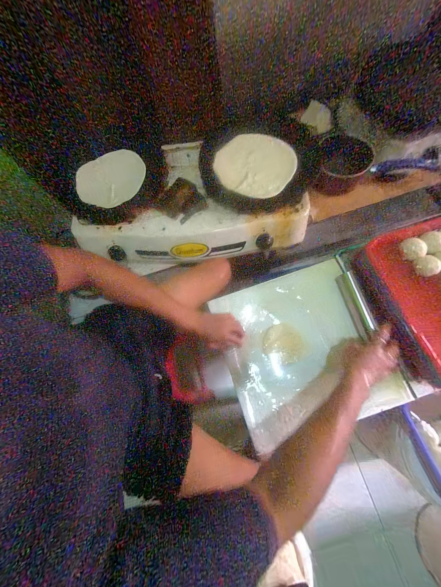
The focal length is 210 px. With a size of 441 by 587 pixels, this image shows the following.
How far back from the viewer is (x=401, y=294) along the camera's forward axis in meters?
0.522

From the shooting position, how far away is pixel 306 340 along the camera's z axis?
54.3cm

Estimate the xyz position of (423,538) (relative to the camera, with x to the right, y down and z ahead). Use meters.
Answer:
(0.635, 0.767, 0.664)

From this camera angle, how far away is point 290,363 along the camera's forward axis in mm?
537

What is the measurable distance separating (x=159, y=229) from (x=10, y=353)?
1.396 feet

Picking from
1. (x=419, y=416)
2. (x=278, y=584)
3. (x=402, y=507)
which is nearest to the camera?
(x=278, y=584)

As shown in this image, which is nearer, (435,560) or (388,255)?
(388,255)

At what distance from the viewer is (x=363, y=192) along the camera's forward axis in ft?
2.184

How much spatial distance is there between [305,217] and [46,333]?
0.646 m

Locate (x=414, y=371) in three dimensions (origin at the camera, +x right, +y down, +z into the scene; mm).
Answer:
(439, 178, 480)

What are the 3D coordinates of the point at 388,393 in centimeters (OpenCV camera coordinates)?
(39.4, 23.5, 49.8)

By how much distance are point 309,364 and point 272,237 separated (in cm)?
35.5

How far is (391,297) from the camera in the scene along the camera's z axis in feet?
1.736

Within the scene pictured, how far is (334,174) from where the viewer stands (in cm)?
61.0

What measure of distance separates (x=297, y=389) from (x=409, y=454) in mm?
458

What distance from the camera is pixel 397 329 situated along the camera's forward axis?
512mm

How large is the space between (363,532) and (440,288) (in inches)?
34.99

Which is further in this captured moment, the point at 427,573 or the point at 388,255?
the point at 427,573

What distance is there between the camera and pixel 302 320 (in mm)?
567

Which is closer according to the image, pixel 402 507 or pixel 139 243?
pixel 139 243

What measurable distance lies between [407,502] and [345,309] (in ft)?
2.643

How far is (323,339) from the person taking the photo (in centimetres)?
53.9

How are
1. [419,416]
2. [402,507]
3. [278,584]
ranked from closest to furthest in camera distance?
[278,584], [419,416], [402,507]
